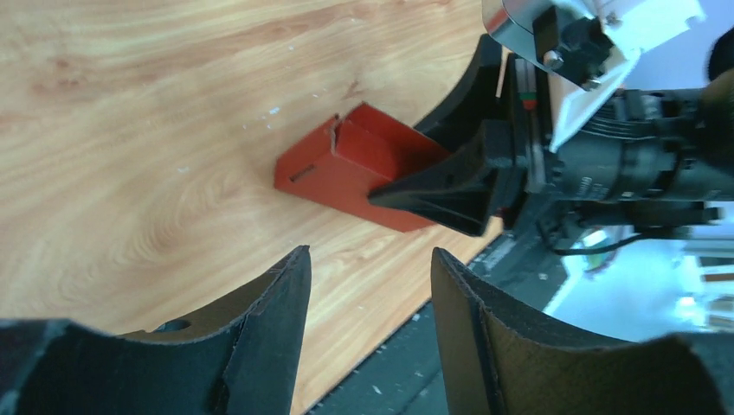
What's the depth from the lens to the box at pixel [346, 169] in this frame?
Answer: Somewhere near 22.6 centimeters.
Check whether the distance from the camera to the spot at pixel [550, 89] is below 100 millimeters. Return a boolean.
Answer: False
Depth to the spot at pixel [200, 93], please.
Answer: Maybe 25.3 centimeters.
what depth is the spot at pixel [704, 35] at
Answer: Approximately 55.4 centimeters.
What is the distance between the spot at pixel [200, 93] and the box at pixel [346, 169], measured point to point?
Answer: About 11.8 centimeters apart.
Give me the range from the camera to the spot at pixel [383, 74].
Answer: Around 33.9 centimeters.
